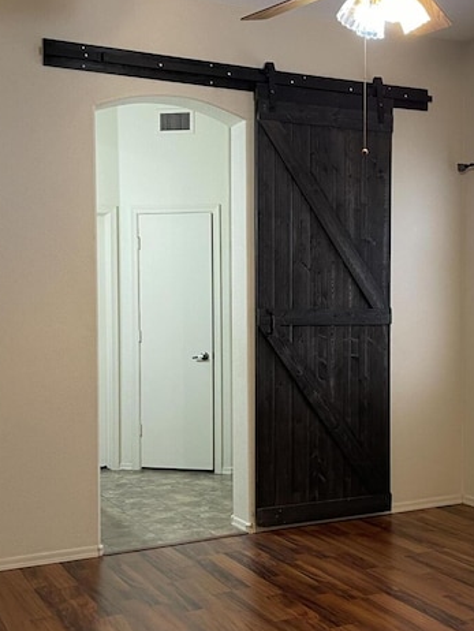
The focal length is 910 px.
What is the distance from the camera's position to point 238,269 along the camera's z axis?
5.32 m

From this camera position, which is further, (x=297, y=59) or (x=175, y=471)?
(x=175, y=471)

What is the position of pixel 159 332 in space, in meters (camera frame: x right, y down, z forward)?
(-0.60, 0.13, 7.11)

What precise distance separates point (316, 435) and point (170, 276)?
2.19m

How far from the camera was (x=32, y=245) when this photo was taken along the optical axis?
469cm

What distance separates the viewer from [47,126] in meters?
4.72

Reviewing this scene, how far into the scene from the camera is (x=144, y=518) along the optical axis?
5601mm

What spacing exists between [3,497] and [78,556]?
20.0 inches

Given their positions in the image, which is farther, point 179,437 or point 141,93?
point 179,437

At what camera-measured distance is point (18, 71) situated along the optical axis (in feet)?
15.3

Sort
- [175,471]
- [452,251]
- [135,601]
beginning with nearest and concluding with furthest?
[135,601]
[452,251]
[175,471]

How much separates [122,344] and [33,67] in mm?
2867

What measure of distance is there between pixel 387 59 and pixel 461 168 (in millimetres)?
851

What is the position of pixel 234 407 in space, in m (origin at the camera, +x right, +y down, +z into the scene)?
(-0.01, 0.55, 5.43)

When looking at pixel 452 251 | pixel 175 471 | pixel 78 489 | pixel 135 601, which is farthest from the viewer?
pixel 175 471

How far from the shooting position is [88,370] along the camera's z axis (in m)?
4.84

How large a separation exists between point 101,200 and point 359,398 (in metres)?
2.76

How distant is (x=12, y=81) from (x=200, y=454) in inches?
132

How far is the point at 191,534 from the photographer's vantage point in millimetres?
5213

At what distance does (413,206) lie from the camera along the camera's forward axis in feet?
18.8

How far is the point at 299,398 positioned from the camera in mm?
5395

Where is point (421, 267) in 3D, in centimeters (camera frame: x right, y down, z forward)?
(118, -31, 576)

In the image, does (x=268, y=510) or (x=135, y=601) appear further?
(x=268, y=510)
